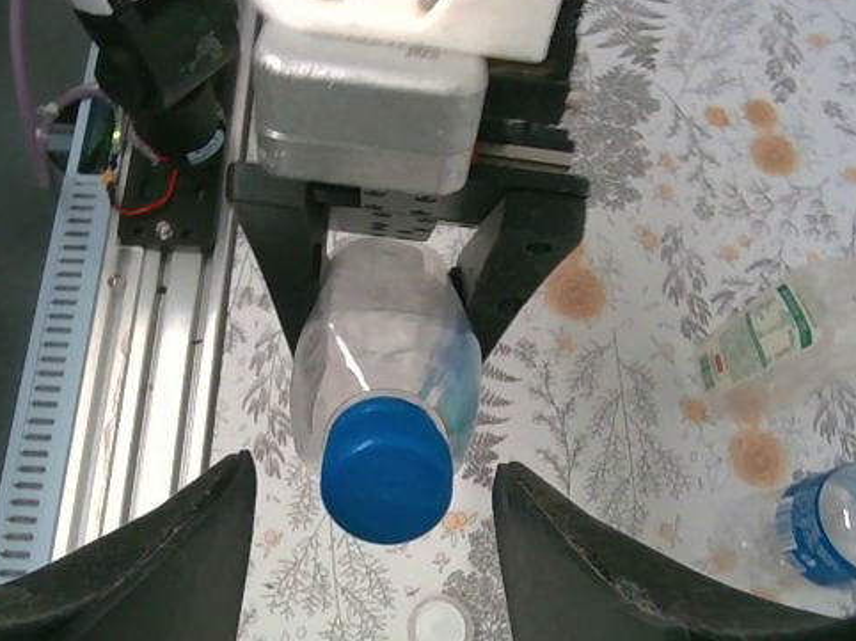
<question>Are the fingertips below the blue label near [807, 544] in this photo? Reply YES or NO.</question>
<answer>NO.</answer>
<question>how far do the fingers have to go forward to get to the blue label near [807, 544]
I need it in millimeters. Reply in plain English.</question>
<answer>The forward distance from the fingertips along the approach axis to the blue label near [807, 544] is 95 mm.</answer>
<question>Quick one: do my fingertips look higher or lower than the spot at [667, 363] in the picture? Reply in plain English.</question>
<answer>In the picture, the fingertips appear lower than the spot at [667, 363].</answer>
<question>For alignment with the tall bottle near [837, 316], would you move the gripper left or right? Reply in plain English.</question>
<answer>Compared with the jaws, the tall bottle near [837, 316] is off to the right.</answer>
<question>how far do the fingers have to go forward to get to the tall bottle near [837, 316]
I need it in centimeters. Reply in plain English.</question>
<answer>To be level with the tall bottle near [837, 316], the gripper must still advance 18.8 cm.</answer>
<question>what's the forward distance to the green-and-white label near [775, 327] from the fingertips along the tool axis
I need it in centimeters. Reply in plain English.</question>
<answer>The green-and-white label near [775, 327] lies ahead of the gripper tips, along the gripper axis, by 21.1 cm.</answer>
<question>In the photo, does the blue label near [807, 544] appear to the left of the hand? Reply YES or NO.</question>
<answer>NO</answer>
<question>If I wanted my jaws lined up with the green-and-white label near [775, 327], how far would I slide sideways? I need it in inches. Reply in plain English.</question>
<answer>The side offset from the fingertips to the green-and-white label near [775, 327] works out to 9.2 in to the right.</answer>
